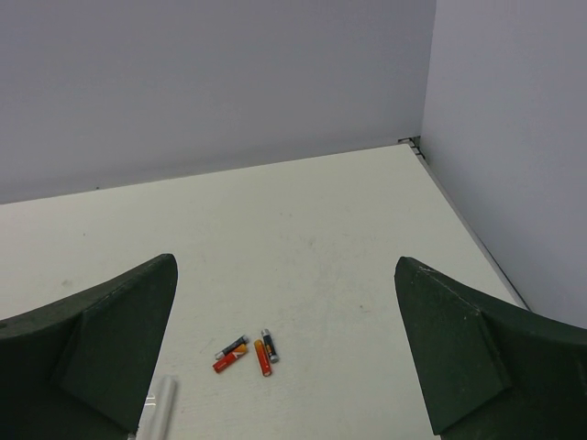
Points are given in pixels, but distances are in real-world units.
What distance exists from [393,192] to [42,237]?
0.616 m

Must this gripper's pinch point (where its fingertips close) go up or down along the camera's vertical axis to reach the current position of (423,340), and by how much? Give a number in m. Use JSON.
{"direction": "down", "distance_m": 0.022}

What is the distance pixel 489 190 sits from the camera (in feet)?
1.708

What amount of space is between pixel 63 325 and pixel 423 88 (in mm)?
743

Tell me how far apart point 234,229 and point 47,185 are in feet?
1.610

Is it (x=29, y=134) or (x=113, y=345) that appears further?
(x=29, y=134)

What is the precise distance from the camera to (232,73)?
0.650 m

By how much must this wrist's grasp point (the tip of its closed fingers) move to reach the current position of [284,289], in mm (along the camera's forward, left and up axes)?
(337, 6, -76)

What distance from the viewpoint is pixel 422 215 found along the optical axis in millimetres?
563

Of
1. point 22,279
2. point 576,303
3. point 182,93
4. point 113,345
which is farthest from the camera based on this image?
point 182,93

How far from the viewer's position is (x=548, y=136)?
38.5cm

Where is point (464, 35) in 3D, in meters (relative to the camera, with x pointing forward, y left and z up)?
(0.528, -0.256, 0.271)

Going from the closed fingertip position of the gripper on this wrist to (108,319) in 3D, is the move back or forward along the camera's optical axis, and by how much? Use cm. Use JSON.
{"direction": "back", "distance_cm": 5.4}

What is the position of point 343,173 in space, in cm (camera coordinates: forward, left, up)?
(67.5, -9.7, 8.4)

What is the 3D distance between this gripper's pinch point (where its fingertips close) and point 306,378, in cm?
28.7

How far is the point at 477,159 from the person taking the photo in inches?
21.36

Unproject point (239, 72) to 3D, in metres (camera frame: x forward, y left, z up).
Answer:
(0.650, 0.093, 0.264)

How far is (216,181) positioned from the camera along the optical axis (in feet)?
2.307

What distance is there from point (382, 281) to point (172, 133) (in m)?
0.503

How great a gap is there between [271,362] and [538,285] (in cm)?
33.4

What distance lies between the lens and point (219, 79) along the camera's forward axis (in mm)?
655

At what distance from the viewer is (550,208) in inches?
15.67

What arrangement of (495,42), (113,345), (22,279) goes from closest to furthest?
(113,345) < (495,42) < (22,279)

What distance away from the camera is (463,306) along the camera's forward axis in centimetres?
9.2

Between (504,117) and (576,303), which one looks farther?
(504,117)

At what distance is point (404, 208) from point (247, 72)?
0.366m
